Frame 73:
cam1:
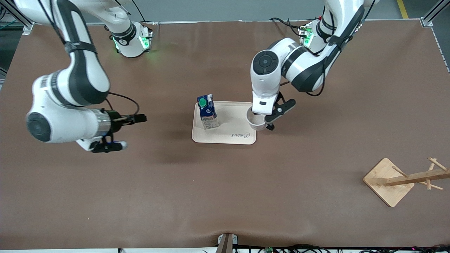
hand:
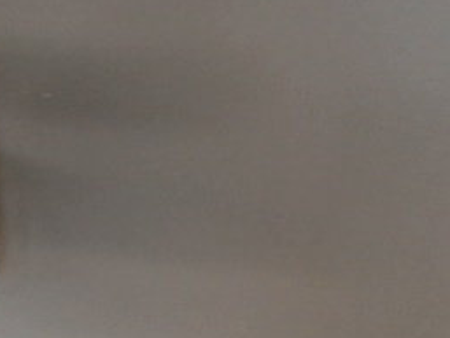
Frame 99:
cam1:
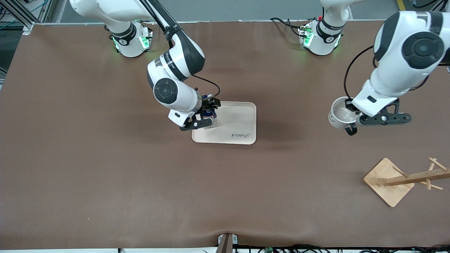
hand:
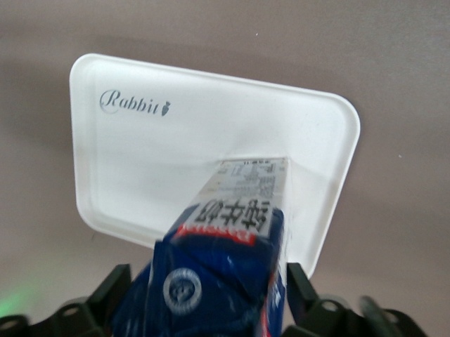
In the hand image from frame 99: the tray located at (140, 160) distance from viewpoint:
32 centimetres
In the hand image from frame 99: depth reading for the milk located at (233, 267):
12 centimetres
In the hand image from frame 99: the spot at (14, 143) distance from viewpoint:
36 centimetres
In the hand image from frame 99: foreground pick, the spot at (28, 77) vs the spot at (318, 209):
the spot at (318, 209)
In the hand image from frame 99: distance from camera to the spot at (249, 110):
27 centimetres
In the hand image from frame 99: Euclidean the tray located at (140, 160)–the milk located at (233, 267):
23 centimetres
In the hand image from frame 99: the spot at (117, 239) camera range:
37 centimetres
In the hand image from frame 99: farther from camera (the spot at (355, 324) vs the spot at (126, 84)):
the spot at (126, 84)
